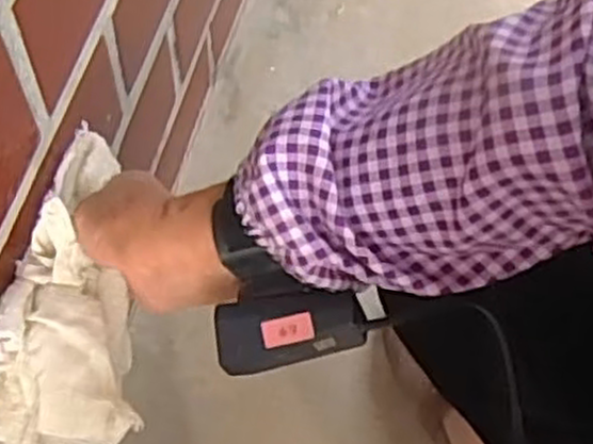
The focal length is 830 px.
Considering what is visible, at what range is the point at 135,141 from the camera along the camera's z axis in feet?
2.431

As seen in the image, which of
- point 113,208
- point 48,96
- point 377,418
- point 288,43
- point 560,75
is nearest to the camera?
point 560,75

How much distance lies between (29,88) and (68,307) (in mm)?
128

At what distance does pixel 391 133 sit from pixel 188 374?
1.524 ft

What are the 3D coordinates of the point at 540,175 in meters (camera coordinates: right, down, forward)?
(0.087, -0.017, 0.304)

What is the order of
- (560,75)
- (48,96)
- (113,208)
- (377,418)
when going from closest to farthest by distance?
(560,75), (113,208), (48,96), (377,418)

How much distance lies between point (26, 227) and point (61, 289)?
49mm

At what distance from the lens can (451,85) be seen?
33.8cm

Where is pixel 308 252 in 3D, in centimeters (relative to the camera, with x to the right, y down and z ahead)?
(0.5, 1.3, 35.6)

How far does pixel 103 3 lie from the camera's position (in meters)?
0.558

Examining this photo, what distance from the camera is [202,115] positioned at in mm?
905

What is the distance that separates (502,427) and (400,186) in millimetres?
283

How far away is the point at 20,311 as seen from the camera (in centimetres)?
46.4

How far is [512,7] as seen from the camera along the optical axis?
104.2 centimetres

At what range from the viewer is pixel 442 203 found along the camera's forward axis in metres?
0.340

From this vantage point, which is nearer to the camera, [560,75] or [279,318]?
[560,75]

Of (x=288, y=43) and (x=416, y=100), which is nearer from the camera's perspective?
(x=416, y=100)

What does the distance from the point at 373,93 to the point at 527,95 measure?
0.121m

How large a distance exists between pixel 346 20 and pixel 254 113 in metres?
0.180

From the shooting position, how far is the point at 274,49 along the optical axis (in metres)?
0.971

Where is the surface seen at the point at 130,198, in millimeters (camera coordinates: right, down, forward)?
(-90, -13, 446)

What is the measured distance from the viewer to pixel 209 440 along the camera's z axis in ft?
2.449

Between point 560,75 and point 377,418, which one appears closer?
point 560,75
